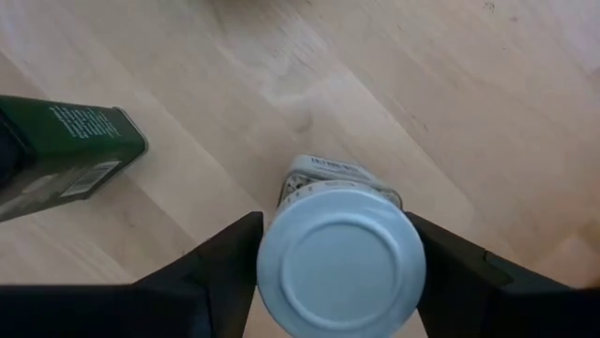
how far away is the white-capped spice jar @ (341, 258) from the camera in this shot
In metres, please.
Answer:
0.08
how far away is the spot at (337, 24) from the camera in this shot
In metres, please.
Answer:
0.17
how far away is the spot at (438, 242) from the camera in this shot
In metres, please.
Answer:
0.08
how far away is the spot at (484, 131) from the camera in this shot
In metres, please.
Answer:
0.17
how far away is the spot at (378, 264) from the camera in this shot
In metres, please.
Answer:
0.08
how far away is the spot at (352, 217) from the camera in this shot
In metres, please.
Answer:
0.08
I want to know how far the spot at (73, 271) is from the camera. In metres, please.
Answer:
0.19
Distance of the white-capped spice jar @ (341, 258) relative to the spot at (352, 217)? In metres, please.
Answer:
0.01
